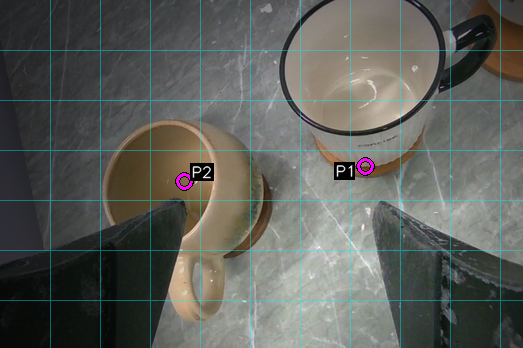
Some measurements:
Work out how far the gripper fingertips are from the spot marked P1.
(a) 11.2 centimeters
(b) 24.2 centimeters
(a) 11.2 centimeters
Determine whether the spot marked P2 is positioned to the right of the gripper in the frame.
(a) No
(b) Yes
(a) No
